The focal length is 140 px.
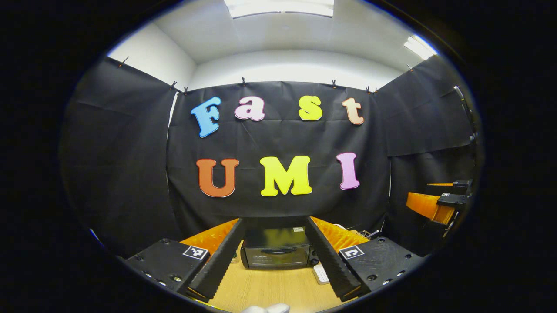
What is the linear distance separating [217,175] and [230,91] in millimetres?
732

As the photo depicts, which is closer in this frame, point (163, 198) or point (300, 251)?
point (300, 251)

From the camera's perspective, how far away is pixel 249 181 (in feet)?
2.771

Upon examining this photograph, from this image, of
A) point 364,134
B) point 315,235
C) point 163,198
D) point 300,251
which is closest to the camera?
point 315,235

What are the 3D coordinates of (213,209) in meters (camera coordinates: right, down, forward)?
(-0.421, 0.370, 0.795)

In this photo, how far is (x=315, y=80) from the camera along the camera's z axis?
102.5 cm

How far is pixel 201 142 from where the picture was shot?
33.73 inches

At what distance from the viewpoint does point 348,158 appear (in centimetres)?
87.7

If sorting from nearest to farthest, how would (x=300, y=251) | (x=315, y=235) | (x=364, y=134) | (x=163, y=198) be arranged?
1. (x=315, y=235)
2. (x=300, y=251)
3. (x=163, y=198)
4. (x=364, y=134)

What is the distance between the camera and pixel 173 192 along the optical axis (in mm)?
747

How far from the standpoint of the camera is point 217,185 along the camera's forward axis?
2.709 ft

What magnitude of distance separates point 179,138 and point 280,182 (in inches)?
31.42

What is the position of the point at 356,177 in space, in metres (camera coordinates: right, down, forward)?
(0.559, 0.135, 0.867)

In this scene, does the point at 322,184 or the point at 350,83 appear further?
the point at 350,83

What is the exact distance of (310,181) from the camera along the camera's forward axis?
866 millimetres

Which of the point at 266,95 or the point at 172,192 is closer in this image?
the point at 172,192

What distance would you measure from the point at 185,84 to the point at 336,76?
1480 mm

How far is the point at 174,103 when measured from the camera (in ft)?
2.622

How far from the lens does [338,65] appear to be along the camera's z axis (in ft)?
3.522

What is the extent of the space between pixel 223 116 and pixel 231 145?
0.865 feet

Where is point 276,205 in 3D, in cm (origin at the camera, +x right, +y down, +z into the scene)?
(-0.8, 32.4, 82.9)

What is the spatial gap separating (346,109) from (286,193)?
0.852 meters

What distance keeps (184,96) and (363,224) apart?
1.860 m
